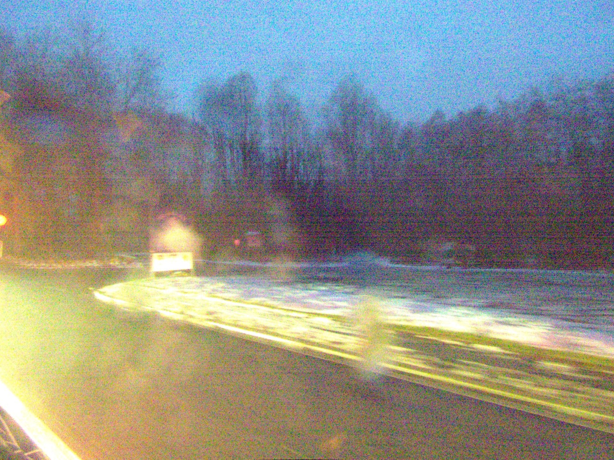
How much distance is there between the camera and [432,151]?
142 ft

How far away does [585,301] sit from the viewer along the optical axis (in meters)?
10.3

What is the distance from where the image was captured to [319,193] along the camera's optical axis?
66338 millimetres

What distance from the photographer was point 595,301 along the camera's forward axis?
34.6ft

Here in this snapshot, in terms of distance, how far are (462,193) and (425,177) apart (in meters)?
4.48

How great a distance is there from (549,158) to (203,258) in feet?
117

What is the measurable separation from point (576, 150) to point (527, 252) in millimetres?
19809

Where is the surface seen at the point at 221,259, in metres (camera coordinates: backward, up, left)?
(-32.65, -2.47, 7.26)

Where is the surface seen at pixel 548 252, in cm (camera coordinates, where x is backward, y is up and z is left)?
(-3686, -205, -2311)

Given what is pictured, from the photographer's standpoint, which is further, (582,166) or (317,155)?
(317,155)

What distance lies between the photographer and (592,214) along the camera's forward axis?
39.3 m

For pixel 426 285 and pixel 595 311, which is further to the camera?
pixel 426 285

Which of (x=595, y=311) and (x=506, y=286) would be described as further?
(x=506, y=286)

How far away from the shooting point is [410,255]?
38199 mm

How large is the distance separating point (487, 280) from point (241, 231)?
2362 centimetres

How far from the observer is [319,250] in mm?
32264

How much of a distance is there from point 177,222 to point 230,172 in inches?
2075

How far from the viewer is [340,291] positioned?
12.0 m

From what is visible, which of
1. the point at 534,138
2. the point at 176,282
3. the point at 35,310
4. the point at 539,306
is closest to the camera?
the point at 35,310

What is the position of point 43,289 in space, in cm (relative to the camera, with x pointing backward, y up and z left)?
(-1158, -177, 800)

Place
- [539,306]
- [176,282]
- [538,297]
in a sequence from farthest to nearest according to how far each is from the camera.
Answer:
[176,282] > [538,297] > [539,306]

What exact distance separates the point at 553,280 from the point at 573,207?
94.6 ft

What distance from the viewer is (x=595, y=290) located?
1318cm
